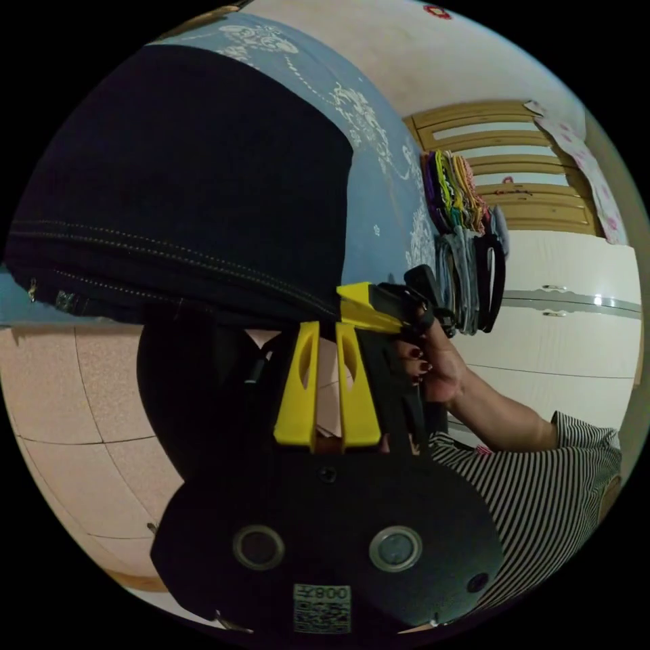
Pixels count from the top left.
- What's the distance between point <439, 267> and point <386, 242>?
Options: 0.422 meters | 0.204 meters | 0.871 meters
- 0.422 meters
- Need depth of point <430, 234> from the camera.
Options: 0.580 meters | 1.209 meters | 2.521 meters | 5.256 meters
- 0.580 meters
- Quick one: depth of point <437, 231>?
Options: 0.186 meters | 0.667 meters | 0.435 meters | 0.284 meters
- 0.667 meters
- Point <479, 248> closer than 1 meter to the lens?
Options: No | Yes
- Yes
